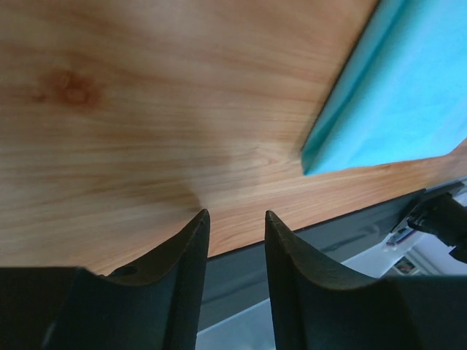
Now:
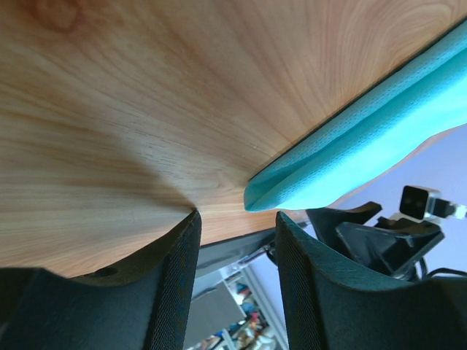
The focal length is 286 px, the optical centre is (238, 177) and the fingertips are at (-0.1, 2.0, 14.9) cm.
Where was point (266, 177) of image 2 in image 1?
[313, 140]
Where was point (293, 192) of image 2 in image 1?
[337, 145]
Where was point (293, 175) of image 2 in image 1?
[333, 129]
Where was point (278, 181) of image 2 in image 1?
[323, 141]
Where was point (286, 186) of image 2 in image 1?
[329, 141]
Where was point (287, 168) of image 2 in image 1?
[327, 125]
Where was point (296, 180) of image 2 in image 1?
[335, 133]
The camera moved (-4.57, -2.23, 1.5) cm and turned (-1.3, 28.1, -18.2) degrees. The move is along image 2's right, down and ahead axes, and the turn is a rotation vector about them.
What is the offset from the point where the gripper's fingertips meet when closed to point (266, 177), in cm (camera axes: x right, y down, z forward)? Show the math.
In image 1: (313, 140)
Lens distortion: small
Corrected for the turn = (313, 140) rotated by (1.3, -28.1, 18.2) degrees = (181, 137)
Shift in x = 181 − 266 = -85 px
Pixels from centre = 181 − 238 = -57 px
Depth = (focal length × move right − pixels from centre × move ahead) ÷ shift = (286 × (-4.57) − (-57) × 1.5) ÷ (-85) = (-1307.02 − (-85.5)) ÷ (-85) = -1221.52 ÷ (-85) = 14.4 cm
Right of the camera = (x − centre x) × depth ÷ focal length = (266 − 238) × 14.4 ÷ 286 = 1.4 cm
Down from the camera = (y − centre y) × depth ÷ focal length = (177 − 177) × 14.4 ÷ 286 = 0.0 cm
Offset = (right, down, depth) − fingertips = (1.4, 0.0, 14.4) − (-0.1, 2.0, 14.9) = (1.5, -2.0, -0.5) cm
Between the fingers? maybe
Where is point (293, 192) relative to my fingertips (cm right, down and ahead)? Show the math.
In image 1: (337, 145)
Lens distortion: small
Corrected for the turn = (337, 145) rotated by (1.3, -28.1, 18.2) degrees = (201, 149)
Shift in x = 201 − 293 = -92 px
Pixels from centre = 201 − 238 = -37 px
Depth = (focal length × move right − pixels from centre × move ahead) ÷ shift = (286 × (-4.57) − (-37) × 1.5) ÷ (-92) = (-1307.02 − (-55.5)) ÷ (-92) = -1251.52 ÷ (-92) = 13.6 cm
Right of the camera = (x − centre x) × depth ÷ focal length = (293 − 238) × 13.6 ÷ 286 = 2.6 cm
Down from the camera = (y − centre y) × depth ÷ focal length = (192 − 177) × 13.6 ÷ 286 = 0.7 cm
Offset = (right, down, depth) − fingertips = (2.6, 0.7, 13.6) − (-0.1, 2.0, 14.9) = (2.7, -1.3, -1.3) cm
Between the fingers? no
